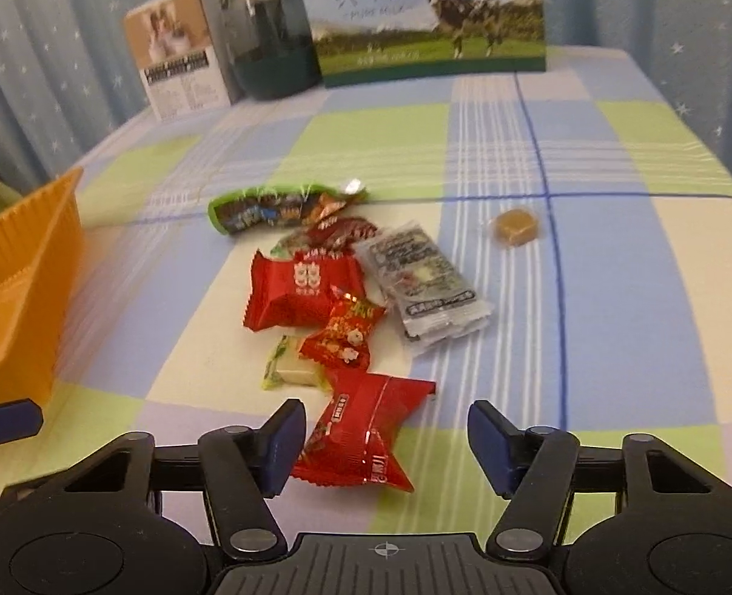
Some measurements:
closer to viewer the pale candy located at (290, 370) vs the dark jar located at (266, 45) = pale candy
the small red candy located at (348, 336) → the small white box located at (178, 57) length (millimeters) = 534
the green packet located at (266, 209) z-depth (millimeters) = 311
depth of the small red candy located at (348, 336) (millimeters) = 215
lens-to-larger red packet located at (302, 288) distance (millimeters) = 233
